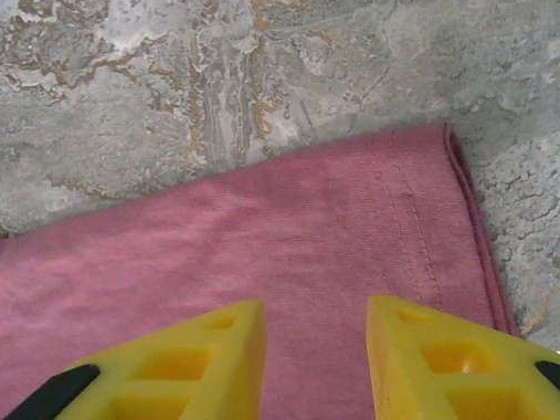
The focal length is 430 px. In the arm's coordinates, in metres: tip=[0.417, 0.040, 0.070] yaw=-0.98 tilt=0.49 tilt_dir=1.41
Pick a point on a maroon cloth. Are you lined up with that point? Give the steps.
Maroon cloth: pixel (318, 229)
Spot straight below the gripper: (369, 249)
Error right in the picture ≈ -0.017 m
Error up in the picture ≈ 0.005 m
Picture right, in the arm's axes = (cos(yaw), sin(yaw)) = (cos(-0.98), sin(-0.98)) = (0.557, -0.830)
Picture up, in the arm's axes = (-sin(yaw), cos(yaw)) = (0.830, 0.557)
Move = error right × picture right + error up × picture up = -0.017 × (0.557, -0.830) + 0.005 × (0.830, 0.557) = (-0.005, 0.017) m
New position = tip + move = (0.417, 0.040) + (-0.005, 0.017) = (0.412, 0.057) m
Length of the move = √((-0.005)² + 0.017²) = 0.018 m
Lined up (within 0.02 m)? 0.018 < 0.02, so yes
